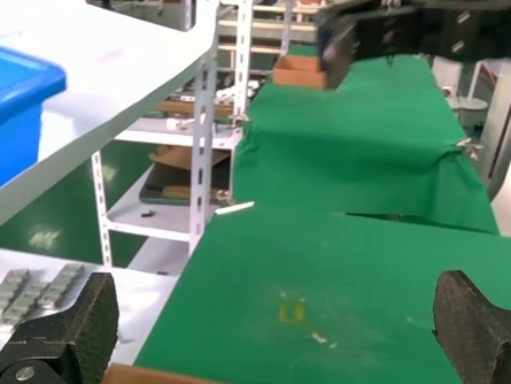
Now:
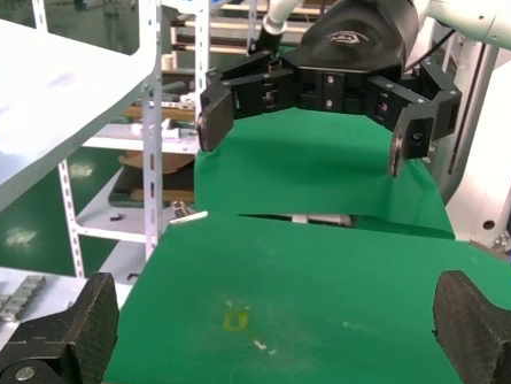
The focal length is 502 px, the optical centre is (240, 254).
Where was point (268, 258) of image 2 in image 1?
[320, 250]
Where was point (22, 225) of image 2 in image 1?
[47, 222]
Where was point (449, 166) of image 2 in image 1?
[490, 169]
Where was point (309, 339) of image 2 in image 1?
[370, 334]
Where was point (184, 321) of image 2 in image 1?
[236, 311]
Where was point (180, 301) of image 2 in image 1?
[231, 291]
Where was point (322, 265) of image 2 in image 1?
[377, 258]
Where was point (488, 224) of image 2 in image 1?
out of view
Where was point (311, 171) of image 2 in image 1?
[353, 168]
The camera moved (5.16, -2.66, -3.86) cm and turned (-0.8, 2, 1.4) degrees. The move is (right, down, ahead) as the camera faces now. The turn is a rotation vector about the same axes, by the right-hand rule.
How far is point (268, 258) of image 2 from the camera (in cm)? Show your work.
Match in image 1: (320, 250)
Lens distortion: small
Corrected for the turn = (320, 250) rotated by (0.8, -2, -1.4) degrees = (302, 241)
Parallax in x = 302 - 268 = 34 px
Pixels from centre = 302 - 240 = 62 px
Depth = (focal length * move right - pixels from centre * move ahead) / parallax = (502 * 5.16 - 62 * (-3.86)) / 34 = (2590.32 - (-239.32)) / 34 = 2829.64 / 34 = 83.2 cm
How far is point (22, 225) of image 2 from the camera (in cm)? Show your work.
Match in image 1: (47, 222)
Lens distortion: small
Corrected for the turn = (47, 222) rotated by (0.8, -2, -1.4) degrees = (26, 219)
Parallax in y = 219 - 225 = -6 px, too small to triangulate
Depth ≈ 231.9 cm
